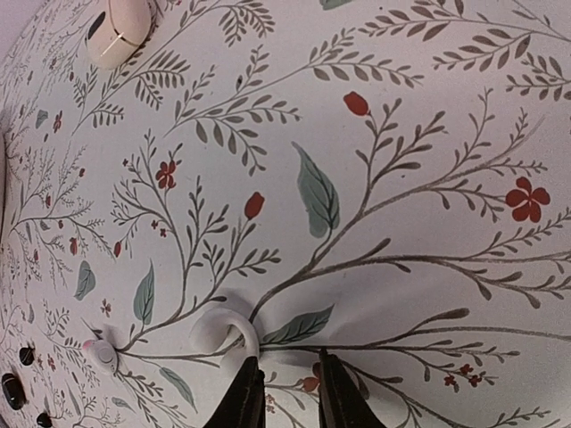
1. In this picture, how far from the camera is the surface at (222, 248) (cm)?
approximately 11.3 centimetres
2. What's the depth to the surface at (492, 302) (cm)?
approximately 7.6 centimetres
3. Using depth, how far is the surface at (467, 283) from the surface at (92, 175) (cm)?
approximately 18.9 centimetres
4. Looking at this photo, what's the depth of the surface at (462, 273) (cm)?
approximately 8.0 centimetres
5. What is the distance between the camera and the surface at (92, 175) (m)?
approximately 0.153 metres
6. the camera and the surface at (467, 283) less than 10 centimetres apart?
yep
